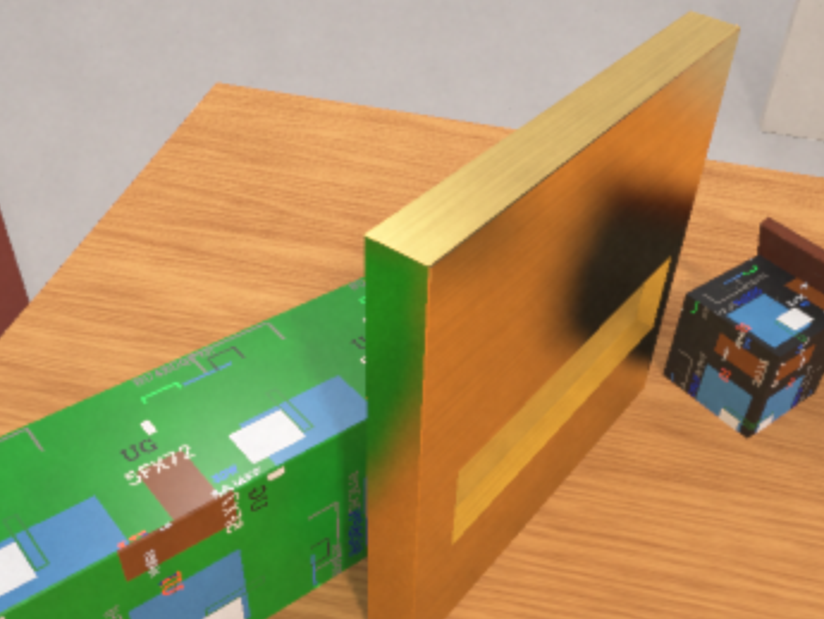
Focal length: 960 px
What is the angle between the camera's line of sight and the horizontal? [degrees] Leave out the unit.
39
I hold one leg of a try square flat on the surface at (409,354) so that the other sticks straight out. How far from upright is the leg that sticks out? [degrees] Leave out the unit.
90
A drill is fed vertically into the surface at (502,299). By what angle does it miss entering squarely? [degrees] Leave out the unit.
90
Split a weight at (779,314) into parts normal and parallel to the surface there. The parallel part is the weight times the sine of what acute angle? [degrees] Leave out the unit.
0
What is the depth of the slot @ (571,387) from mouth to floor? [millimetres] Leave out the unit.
9
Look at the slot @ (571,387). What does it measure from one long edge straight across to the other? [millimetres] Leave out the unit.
42
